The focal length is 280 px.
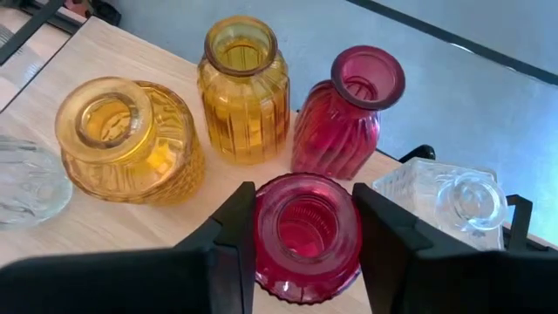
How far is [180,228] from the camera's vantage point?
200 mm

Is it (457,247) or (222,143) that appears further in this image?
(222,143)

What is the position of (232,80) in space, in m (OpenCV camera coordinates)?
(-0.023, -0.038, 0.143)

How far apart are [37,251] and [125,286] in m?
0.218

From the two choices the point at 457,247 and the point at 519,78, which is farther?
the point at 519,78

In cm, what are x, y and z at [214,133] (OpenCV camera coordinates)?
(-4.2, -1.4, 18.7)

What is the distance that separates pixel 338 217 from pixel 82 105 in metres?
0.122

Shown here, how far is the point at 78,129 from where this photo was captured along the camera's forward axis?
0.399ft

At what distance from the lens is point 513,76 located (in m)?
1.095

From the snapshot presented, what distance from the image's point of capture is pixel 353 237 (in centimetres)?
8.8

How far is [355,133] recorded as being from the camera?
15.3cm

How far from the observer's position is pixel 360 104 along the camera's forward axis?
13.0 centimetres

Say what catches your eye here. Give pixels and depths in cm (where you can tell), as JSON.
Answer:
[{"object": "clear patterned vase", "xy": [449, 196]}, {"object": "ribbed red vase", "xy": [343, 113], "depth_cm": 14.5}]

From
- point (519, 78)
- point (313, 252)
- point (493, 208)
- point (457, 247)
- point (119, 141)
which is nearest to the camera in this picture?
point (457, 247)

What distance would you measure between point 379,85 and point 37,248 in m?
0.241

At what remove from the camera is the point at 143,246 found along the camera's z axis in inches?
7.69

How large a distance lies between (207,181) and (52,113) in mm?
134

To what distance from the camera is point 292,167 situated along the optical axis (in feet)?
0.709
